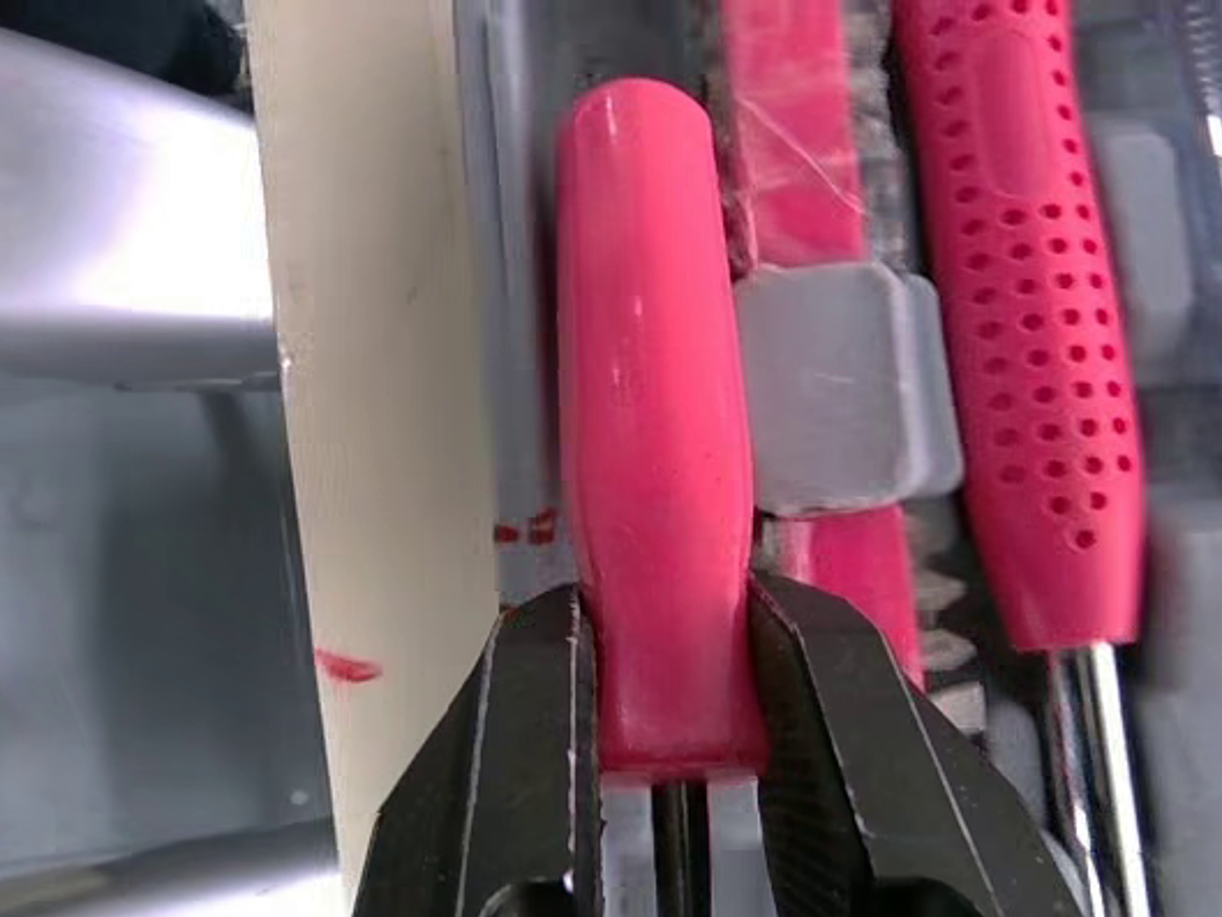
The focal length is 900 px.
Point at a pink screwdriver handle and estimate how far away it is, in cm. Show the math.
Pixel: (1022, 259)
Opposite edges: (948, 331), (1120, 305)
Size in the image = √((1120 − 948)² + (331 − 305)²) = 174 px
Actual size ≈ 2.1 cm
Depth = focal length × actual size / size in the image = 900 × 2.1 / 174 = 10.9 cm
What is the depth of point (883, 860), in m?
0.058
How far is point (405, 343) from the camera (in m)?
0.128
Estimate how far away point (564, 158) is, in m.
0.105
